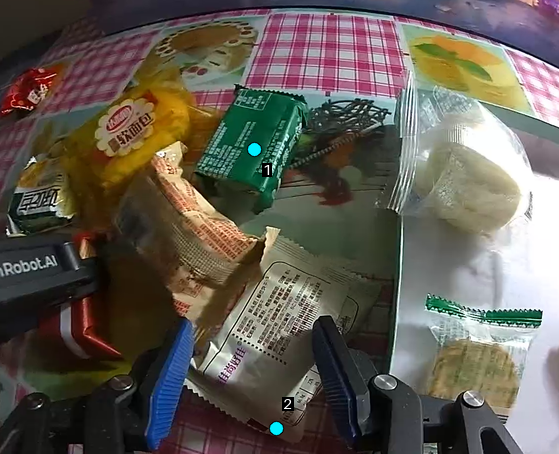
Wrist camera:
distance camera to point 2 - 11.3 cm.
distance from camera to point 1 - 15.8 cm.
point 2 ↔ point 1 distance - 13.5 cm.
